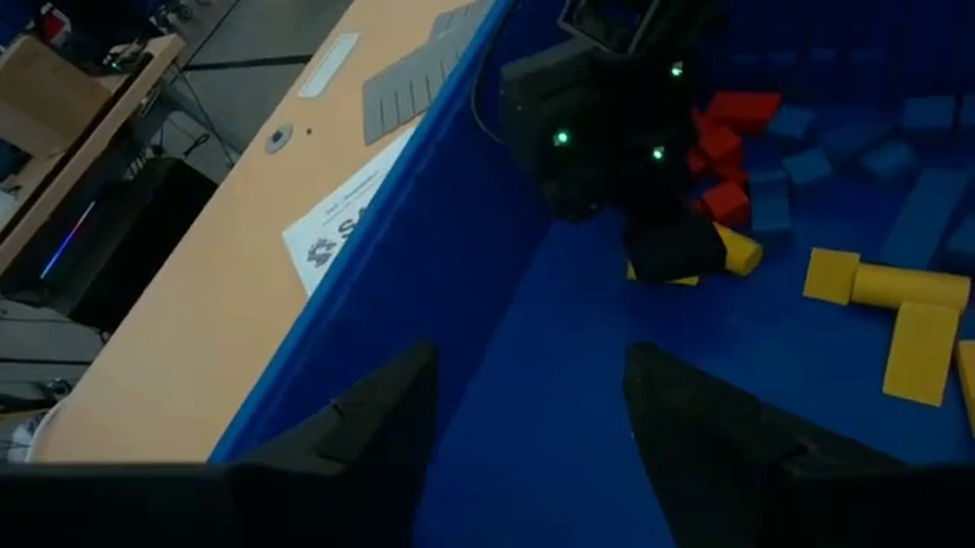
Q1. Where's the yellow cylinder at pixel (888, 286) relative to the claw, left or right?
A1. right

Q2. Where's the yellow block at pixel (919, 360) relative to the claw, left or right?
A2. right

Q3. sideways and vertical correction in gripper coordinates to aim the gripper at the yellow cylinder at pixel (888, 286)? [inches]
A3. 10.6 right, 2.7 down

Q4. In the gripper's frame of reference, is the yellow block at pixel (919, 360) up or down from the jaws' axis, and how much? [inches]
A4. 4.2 down

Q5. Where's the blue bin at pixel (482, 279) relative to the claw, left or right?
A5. left

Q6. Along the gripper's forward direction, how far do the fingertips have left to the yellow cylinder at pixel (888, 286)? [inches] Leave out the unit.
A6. 8.8

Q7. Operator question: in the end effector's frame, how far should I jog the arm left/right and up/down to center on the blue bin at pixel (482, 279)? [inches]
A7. 0.8 left, 4.2 down

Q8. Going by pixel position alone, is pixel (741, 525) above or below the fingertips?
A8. below

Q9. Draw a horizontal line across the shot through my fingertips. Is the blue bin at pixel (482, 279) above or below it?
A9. above

